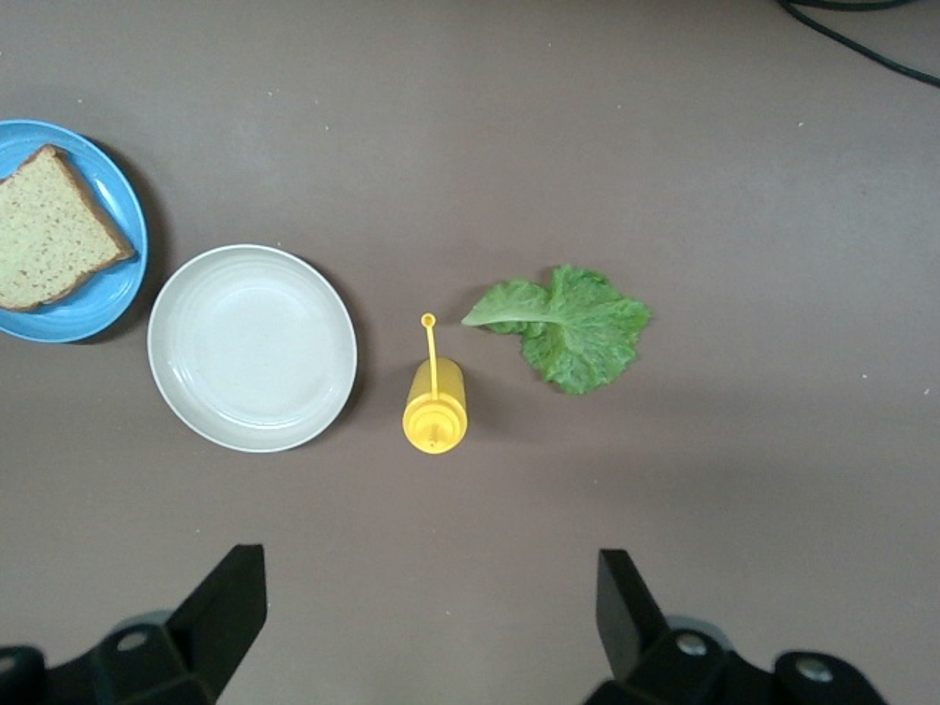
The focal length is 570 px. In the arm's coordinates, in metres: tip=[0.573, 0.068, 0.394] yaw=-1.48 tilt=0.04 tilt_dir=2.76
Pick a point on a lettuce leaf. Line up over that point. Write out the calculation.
Lettuce leaf: pixel (579, 326)
Where the gripper would land: (466, 353)
Gap right in the picture ≈ 0.106 m
Gap up in the picture ≈ 0.027 m
Picture right, in the arm's axes = (cos(yaw), sin(yaw)) = (cos(-1.48), sin(-1.48)) = (0.091, -0.996)
Picture up, in the arm's axes = (-sin(yaw), cos(yaw)) = (0.996, 0.091)
Move = gap right × picture right + gap up × picture up = 0.106 × (0.091, -0.996) + 0.027 × (0.996, 0.091) = (0.037, -0.103) m
Target = tip + move = (0.573, 0.068) + (0.037, -0.103) = (0.610, -0.035) m
Length of the move = √(0.037² + (-0.103)²) = 0.109 m
Lined up before moving (within 0.02 m)? 0.109 ≥ 0.02, so no
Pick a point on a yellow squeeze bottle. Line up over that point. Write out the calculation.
Yellow squeeze bottle: pixel (435, 410)
Where the gripper would land: (466, 353)
Gap right in the picture ≈ -0.020 m
Gap up in the picture ≈ -0.018 m
Picture right, in the arm's axes = (cos(yaw), sin(yaw)) = (cos(-1.48), sin(-1.48)) = (0.091, -0.996)
Picture up, in the arm's axes = (-sin(yaw), cos(yaw)) = (0.996, 0.091)
Move = gap right × picture right + gap up × picture up = -0.020 × (0.091, -0.996) + (-0.018) × (0.996, 0.091) = (-0.020, 0.018) m
Target = tip + move = (0.573, 0.068) + (-0.020, 0.018) = (0.553, 0.086) m
Length of the move = √((-0.020)² + 0.018²) = 0.027 m
Lined up before moving (within 0.02 m)? 0.027 ≥ 0.02, so no
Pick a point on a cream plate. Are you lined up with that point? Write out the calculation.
Cream plate: pixel (250, 334)
Where the gripper would land: (466, 353)
Gap right in the picture ≈ -0.208 m
Gap up in the picture ≈ 0.023 m
Picture right, in the arm's axes = (cos(yaw), sin(yaw)) = (cos(-1.48), sin(-1.48)) = (0.091, -0.996)
Picture up, in the arm's axes = (-sin(yaw), cos(yaw)) = (0.996, 0.091)
Move = gap right × picture right + gap up × picture up = -0.208 × (0.091, -0.996) + 0.023 × (0.996, 0.091) = (0.004, 0.209) m
Target = tip + move = (0.573, 0.068) + (0.004, 0.209) = (0.577, 0.277) m
Length of the move = √(0.004² + 0.209²) = 0.209 m
Lined up (within 0.02 m)? 0.209 ≥ 0.02, so no
